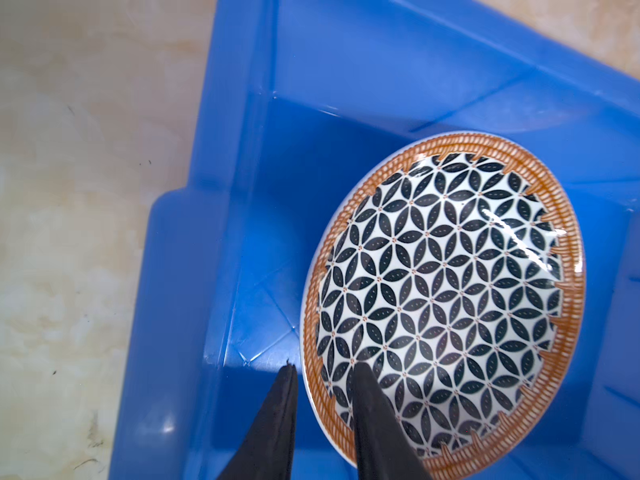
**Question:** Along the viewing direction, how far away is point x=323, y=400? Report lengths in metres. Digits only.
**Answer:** 0.147

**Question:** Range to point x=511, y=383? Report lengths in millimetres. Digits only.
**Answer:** 192

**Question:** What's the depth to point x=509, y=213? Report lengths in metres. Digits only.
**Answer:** 0.177

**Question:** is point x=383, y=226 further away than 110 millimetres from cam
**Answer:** yep

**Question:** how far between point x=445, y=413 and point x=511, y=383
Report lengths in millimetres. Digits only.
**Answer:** 50

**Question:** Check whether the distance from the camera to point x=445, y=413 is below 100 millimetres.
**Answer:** nope

